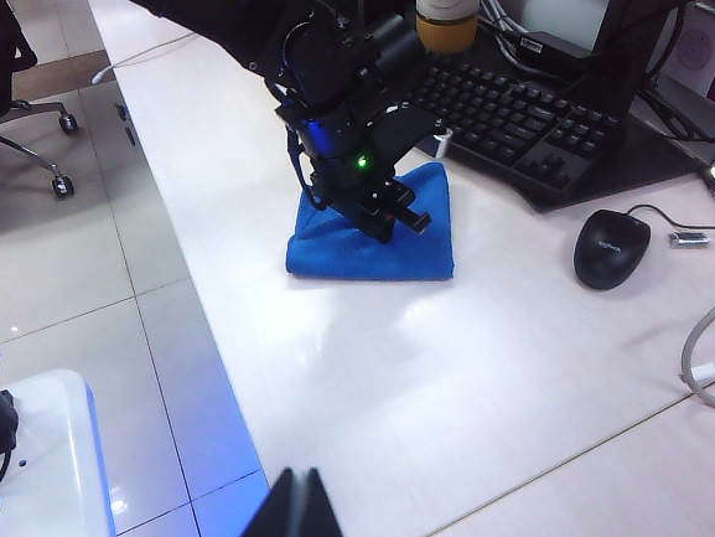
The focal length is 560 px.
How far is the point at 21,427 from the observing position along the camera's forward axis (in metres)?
0.454

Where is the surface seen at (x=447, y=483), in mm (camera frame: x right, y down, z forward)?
(69, 163, 434)

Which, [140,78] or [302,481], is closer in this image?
[302,481]

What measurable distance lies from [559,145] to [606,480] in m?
0.363

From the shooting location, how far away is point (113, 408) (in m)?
1.296

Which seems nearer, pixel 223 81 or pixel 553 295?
pixel 553 295

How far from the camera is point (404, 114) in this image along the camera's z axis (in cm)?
53.4

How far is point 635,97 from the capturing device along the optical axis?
2.251ft

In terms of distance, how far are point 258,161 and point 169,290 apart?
0.915m

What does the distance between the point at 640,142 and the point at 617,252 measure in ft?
0.698

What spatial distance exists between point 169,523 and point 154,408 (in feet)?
0.870

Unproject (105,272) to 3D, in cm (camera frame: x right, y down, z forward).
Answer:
(-70.2, 1.0, 157.2)

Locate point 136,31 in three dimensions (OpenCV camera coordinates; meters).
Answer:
(-0.382, -0.410, 0.969)

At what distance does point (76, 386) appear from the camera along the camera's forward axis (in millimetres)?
481

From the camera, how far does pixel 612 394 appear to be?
1.571 feet

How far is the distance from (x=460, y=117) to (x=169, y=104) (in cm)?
42.1

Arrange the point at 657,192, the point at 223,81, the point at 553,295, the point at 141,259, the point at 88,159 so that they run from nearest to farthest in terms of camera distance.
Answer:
the point at 553,295 < the point at 657,192 < the point at 223,81 < the point at 141,259 < the point at 88,159

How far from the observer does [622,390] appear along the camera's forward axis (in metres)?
0.482

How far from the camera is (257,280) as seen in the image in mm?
578

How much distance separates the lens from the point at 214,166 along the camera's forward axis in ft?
2.328

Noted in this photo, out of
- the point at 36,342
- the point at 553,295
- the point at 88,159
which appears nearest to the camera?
the point at 553,295

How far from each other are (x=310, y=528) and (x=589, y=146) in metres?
0.627

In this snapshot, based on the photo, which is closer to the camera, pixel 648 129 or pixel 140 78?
pixel 648 129
